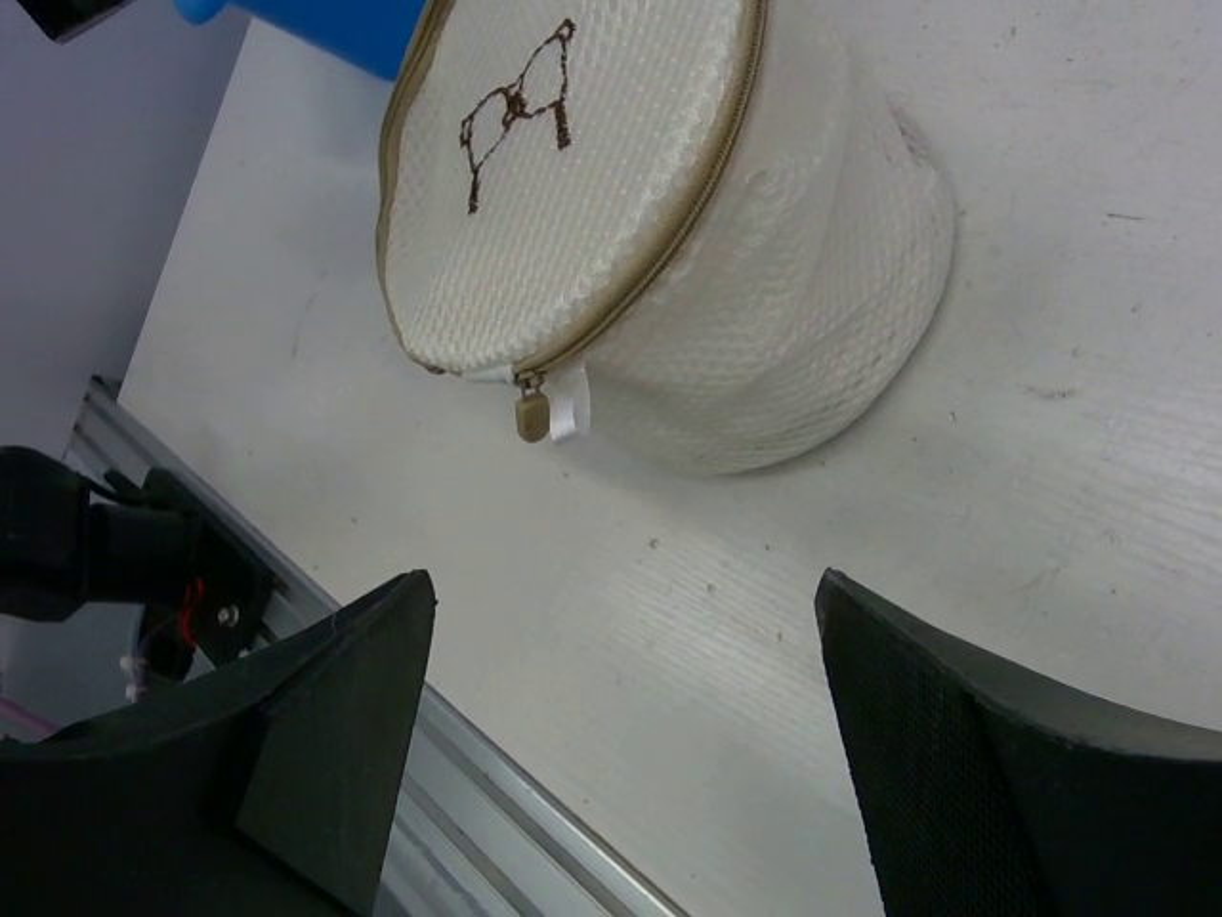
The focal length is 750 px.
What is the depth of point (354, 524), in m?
0.429
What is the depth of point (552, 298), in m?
0.189
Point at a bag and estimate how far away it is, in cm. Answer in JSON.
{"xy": [663, 220], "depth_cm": 17.1}
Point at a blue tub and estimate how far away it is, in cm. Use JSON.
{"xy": [367, 33], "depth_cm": 42.2}
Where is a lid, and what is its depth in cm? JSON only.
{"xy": [558, 132], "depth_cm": 19.4}
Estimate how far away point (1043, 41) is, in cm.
24.9
